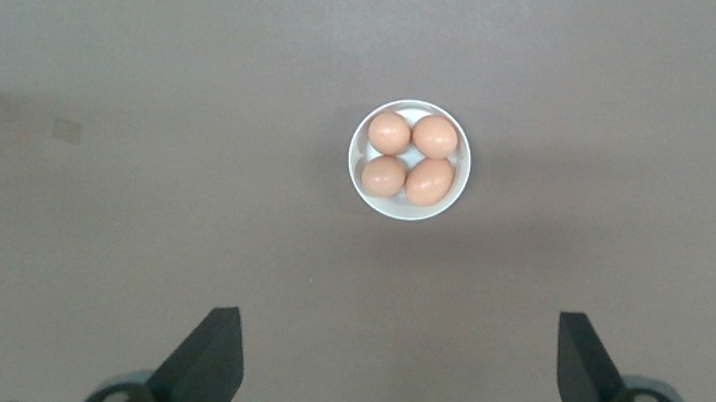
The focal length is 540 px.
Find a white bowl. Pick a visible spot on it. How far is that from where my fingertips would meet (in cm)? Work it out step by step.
Where the fingertips would meet: pixel (404, 325), depth ≈ 16.4 cm
White bowl: pixel (395, 207), depth ≈ 53.6 cm
Ahead = object depth − fingertip depth = 53.6 − 16.4 = 37.2 cm
Right of the fingertips ≈ -3.4 cm
Down from the fingertips ≈ 1.8 cm
Distance = √(ahead² + right² + down²) = √(37.2² + (-3.4)² + 1.8²) = 37.4 cm
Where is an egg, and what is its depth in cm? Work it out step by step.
Location: (429, 182)
Opposite edges: (429, 159), (429, 205)
Apparent span = 205 − 159 = 46 px
True span ≈ 4.5 cm
Depth = focal length × true span / apparent span = 540 × 4.5 / 46 = 52.8 cm
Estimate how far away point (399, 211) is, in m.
0.535
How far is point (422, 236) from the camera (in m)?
0.583
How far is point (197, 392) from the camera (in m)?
0.122
